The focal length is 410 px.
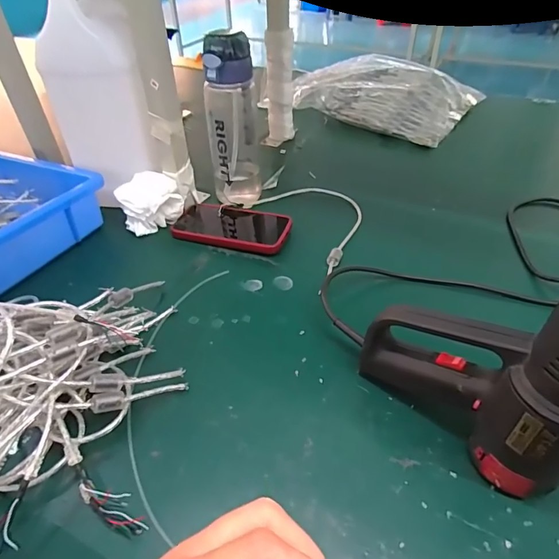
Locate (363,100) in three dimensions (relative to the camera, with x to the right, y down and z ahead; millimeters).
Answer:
(180, -384, 878)

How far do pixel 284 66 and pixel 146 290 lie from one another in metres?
0.509

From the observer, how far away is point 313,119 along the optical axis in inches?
35.97

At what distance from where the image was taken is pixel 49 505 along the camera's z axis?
1.097 feet

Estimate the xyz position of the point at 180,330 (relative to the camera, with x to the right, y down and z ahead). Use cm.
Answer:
(-11.0, 5.7, 45.4)

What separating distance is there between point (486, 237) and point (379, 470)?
46.5cm

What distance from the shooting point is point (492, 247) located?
653 millimetres

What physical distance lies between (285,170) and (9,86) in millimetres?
478

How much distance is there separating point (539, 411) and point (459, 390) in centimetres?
6.9

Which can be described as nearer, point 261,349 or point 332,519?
point 332,519

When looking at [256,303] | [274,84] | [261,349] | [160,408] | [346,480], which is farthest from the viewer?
[274,84]

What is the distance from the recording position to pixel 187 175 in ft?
2.009

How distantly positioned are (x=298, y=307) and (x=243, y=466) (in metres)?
0.194

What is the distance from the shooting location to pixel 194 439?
1.188 ft

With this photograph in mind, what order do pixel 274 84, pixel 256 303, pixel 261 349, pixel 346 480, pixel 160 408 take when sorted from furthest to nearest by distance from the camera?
pixel 274 84
pixel 256 303
pixel 261 349
pixel 160 408
pixel 346 480

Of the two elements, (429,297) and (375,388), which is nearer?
(375,388)

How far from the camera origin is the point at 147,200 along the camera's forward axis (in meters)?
0.591

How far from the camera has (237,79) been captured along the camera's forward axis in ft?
1.769

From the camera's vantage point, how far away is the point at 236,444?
14.13 inches

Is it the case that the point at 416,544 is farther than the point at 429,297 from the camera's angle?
No

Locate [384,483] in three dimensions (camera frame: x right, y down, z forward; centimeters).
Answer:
(8.6, 16.7, 33.5)

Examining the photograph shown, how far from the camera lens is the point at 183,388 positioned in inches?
15.61

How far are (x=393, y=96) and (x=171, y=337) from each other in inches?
28.62
